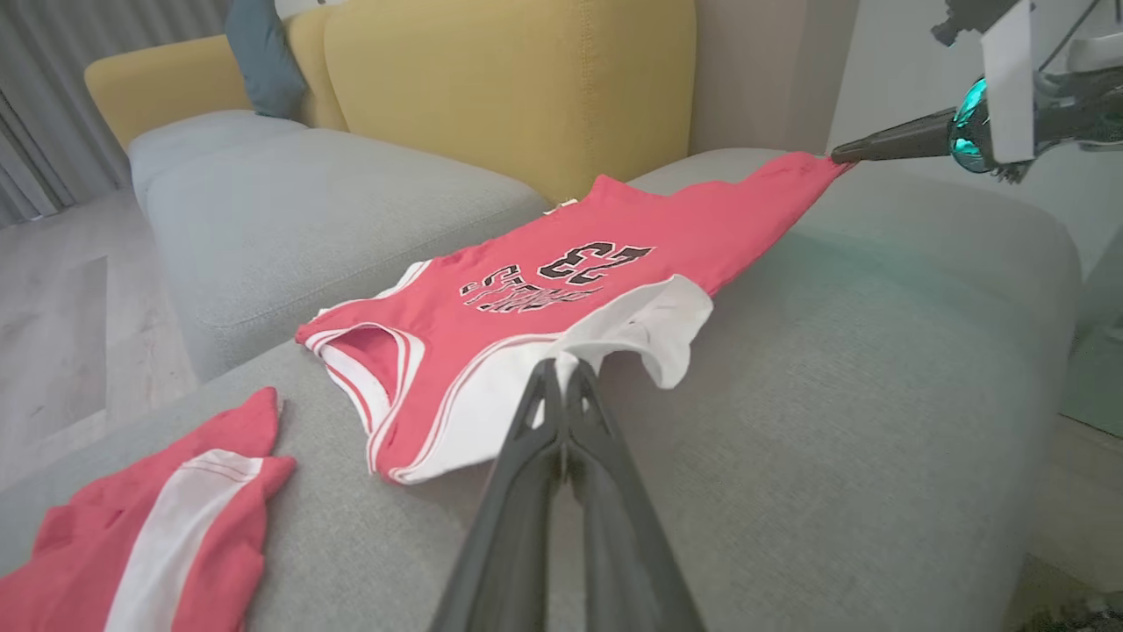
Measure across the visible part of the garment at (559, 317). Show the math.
Physical size ≈ 37.3 cm
Endpoints: (359, 411), (820, 195)
Apparent size = √((820 - 359)² + (411 - 195)²) = 509 px
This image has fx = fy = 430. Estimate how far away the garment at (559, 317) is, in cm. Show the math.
Distance from the camera = focal length · physical size / apparent size = 430 · 37.3 / 509 = 31.5 cm
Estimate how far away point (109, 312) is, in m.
1.25
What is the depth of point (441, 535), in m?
0.22
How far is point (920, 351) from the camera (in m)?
0.30
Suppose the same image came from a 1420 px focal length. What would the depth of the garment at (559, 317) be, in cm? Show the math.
Distance from the camera = focal length · physical size / apparent size = 1420 · 37.3 / 509 = 104.1 cm
